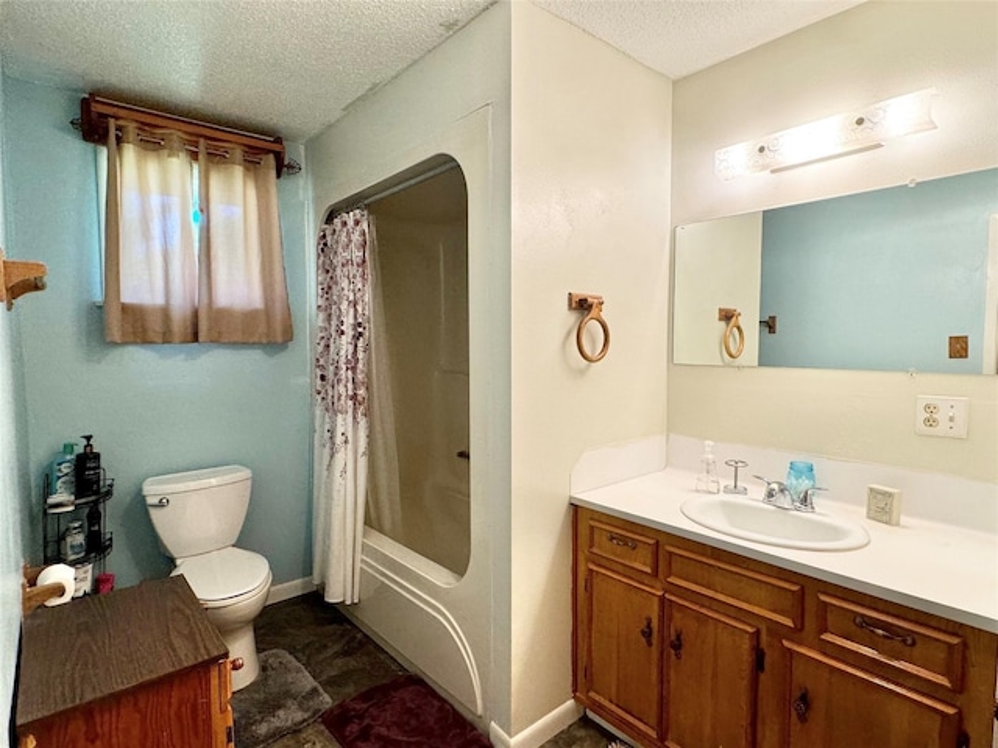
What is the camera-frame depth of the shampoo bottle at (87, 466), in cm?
211.5
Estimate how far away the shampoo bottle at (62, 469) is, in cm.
207.2
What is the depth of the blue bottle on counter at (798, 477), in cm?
170.3
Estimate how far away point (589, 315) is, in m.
1.806
